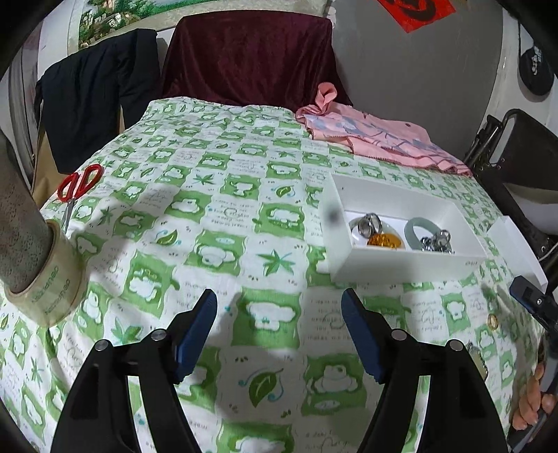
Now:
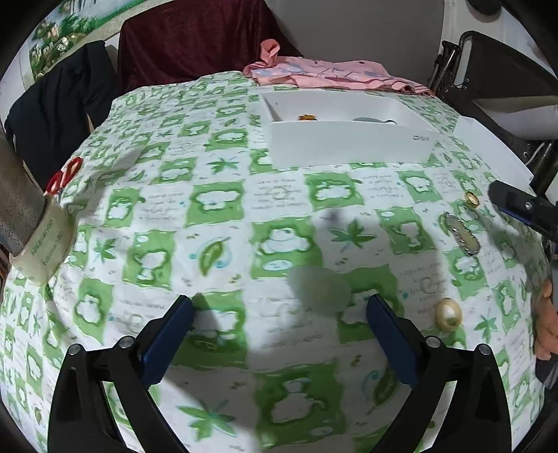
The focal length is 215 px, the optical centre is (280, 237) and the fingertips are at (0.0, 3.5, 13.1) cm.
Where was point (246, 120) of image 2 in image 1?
[302, 194]
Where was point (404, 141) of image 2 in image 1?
[456, 267]
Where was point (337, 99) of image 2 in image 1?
[399, 196]
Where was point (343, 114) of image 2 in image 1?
[402, 212]
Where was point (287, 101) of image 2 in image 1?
[352, 188]
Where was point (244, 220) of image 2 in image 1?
[300, 351]
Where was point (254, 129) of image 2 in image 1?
[311, 211]
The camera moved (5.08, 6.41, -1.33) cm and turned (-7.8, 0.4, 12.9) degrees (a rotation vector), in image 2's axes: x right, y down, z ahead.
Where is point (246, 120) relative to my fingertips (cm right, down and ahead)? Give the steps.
In image 1: (302, 194)
Lens distortion: too large to triangulate
Depth by eye ~ 24.4 cm
Right of the camera ~ -4.3 cm
Down from the camera ~ -15.0 cm
From the fingertips = (right, down, depth) - fingertips = (-4.3, -15.0, 24.4) - (0.0, 3.5, 13.1) = (-4.3, -18.5, 11.3) cm
Between the fingers? no
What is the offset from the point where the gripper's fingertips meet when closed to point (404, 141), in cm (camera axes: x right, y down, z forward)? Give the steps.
In image 1: (456, 267)
Lens distortion: too large to triangulate
Depth by eye ~ 17.4 cm
Right of the camera ~ 12.4 cm
Down from the camera ~ -9.6 cm
From the fingertips = (right, down, depth) - fingertips = (12.4, -9.6, 17.4) - (0.0, 3.5, 13.1) = (12.4, -13.1, 4.3) cm
Between the fingers? no
